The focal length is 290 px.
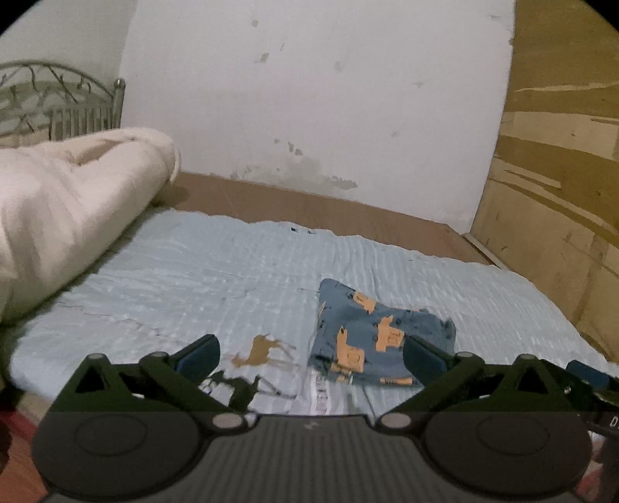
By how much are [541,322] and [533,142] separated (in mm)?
984

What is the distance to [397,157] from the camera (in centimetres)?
143.6

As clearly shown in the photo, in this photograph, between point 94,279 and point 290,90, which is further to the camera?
point 290,90

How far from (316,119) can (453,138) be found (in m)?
0.777

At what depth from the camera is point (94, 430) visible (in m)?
0.043

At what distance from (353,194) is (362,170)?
0.145 m

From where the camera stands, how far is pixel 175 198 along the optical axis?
1050 millimetres

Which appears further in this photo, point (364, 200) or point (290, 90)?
point (364, 200)

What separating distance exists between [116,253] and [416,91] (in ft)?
5.055

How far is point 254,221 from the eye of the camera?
975 mm

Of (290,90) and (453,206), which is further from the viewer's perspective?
(453,206)

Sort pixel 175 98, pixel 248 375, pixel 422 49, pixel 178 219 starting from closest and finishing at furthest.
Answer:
pixel 248 375, pixel 178 219, pixel 422 49, pixel 175 98

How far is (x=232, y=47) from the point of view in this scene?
119.6 centimetres

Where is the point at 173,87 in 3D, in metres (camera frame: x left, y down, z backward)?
(0.823, -1.069, -1.296)

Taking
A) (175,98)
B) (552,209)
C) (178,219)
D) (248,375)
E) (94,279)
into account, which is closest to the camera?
(248,375)

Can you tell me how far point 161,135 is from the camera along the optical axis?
2.656 ft

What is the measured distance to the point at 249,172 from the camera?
4.989 ft

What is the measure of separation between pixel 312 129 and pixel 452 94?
830mm

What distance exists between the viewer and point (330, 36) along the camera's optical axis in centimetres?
115.9

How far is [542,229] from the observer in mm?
928

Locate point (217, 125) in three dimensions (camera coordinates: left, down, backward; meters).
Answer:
(0.538, -0.800, -1.406)

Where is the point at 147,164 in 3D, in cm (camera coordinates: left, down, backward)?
(46.7, -29.4, -67.5)

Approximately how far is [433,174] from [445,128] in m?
0.281
